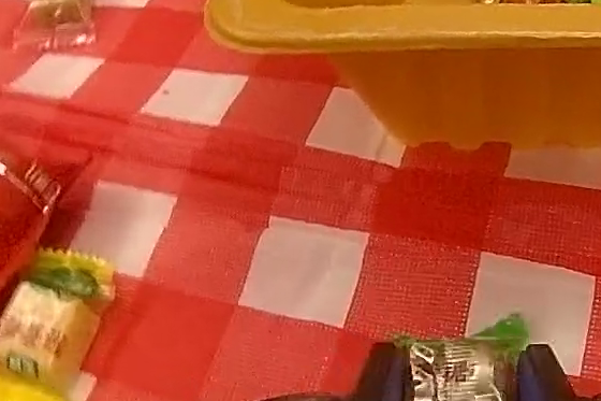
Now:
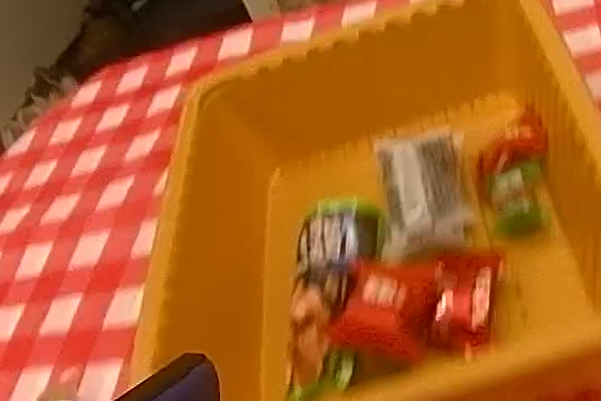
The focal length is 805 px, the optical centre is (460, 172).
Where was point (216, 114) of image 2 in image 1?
out of view
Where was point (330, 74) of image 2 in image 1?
out of view
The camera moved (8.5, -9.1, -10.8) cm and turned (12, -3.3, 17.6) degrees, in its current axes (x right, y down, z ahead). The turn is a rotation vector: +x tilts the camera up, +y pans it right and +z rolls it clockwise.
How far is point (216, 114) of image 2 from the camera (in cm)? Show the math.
Same point in image 1: out of view, so can't triangulate
Depth by eye ≈ 46.7 cm
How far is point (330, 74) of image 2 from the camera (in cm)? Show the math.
Same point in image 1: out of view, so can't triangulate
Depth by eye ≈ 47.2 cm
